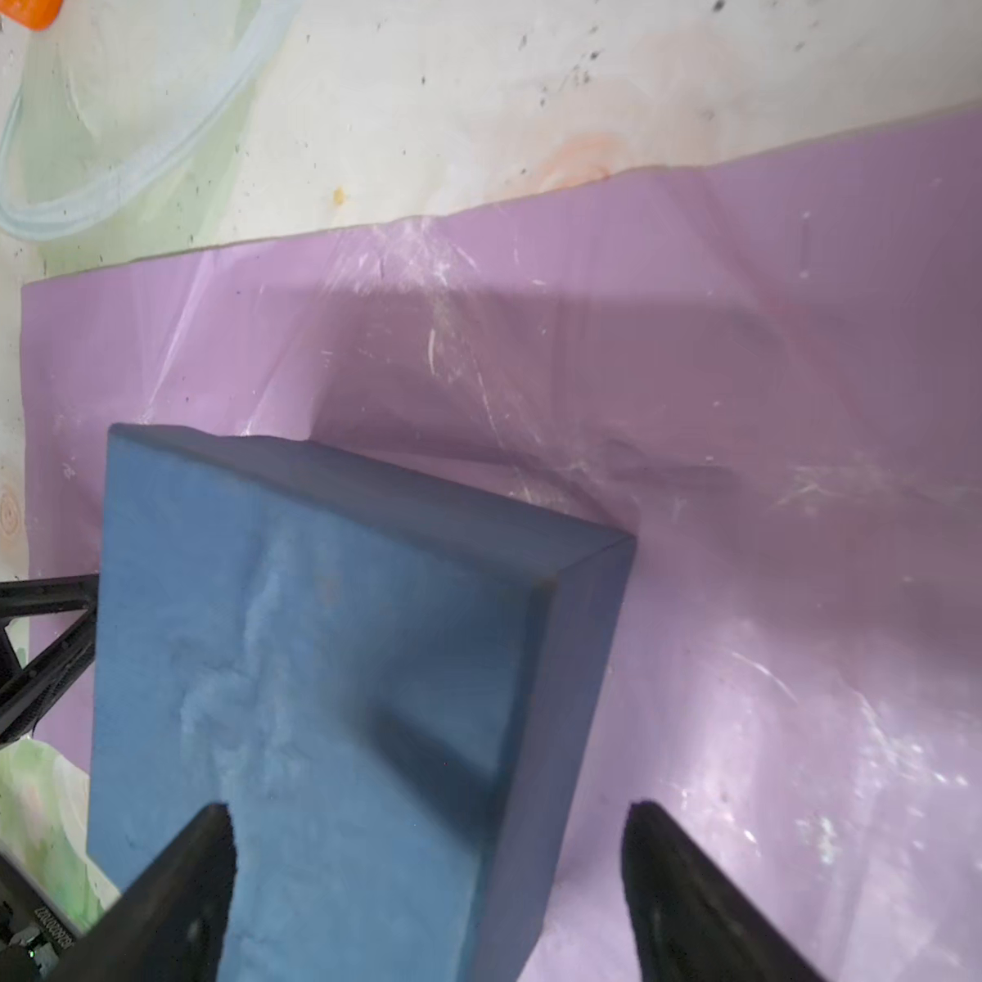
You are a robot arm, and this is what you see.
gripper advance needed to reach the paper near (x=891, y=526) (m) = 0.045
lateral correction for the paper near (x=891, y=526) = right
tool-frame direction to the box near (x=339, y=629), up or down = up
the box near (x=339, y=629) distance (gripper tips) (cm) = 3.8
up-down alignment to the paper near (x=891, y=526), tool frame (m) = up by 0.032
